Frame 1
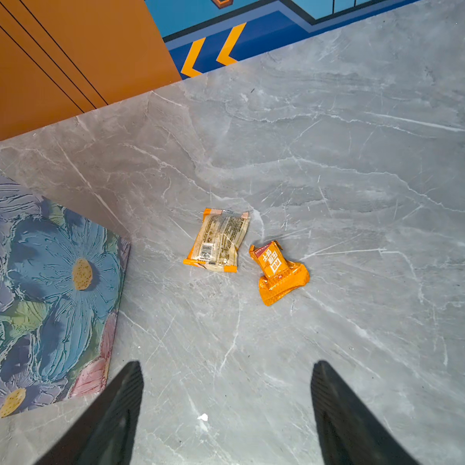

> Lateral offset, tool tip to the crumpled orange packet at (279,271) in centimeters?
I need to move sideways to line up with the crumpled orange packet at (279,271), and the move is 7 cm to the right.
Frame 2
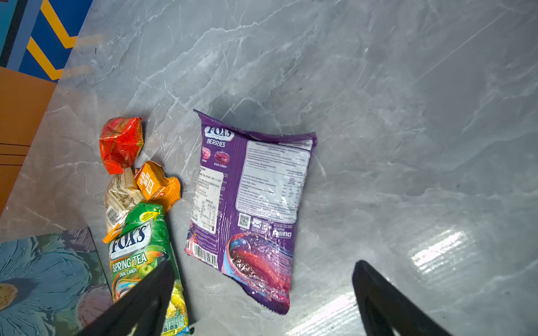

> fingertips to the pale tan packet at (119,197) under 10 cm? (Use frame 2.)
no
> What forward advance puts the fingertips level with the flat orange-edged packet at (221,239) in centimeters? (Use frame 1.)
The approach-axis offset between the TCP and the flat orange-edged packet at (221,239) is 27 cm.
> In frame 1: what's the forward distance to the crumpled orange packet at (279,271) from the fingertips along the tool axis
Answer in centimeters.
Ignoring sideways offset, the crumpled orange packet at (279,271) is ahead of the fingertips along the gripper's pointing direction by 22 cm.
